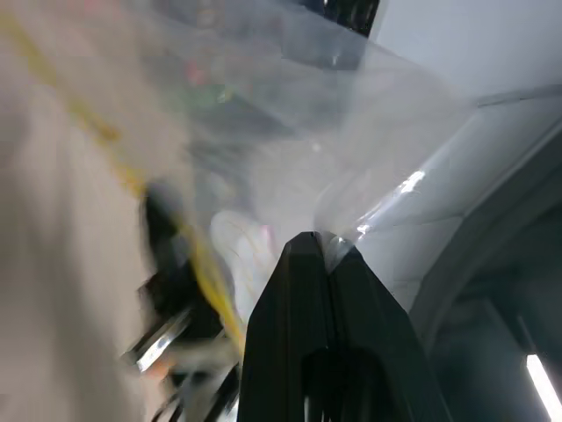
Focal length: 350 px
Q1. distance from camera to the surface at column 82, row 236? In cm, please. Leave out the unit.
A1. 25.4

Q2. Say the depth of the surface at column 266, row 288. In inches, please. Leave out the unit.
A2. 3.0

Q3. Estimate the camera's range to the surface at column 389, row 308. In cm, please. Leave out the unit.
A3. 6.5

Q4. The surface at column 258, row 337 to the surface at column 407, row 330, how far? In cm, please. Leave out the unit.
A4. 2.7

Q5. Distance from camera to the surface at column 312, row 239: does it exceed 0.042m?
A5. yes

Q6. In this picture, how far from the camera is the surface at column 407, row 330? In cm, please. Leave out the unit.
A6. 6.3

